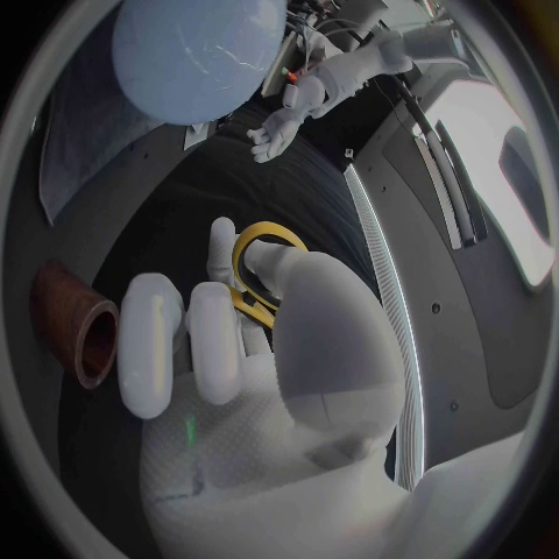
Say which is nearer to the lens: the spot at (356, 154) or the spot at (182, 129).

the spot at (182, 129)

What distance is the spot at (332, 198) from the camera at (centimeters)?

168.5 centimeters

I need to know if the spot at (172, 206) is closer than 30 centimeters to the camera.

nope

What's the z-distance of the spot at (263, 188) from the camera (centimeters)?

103.2 centimeters

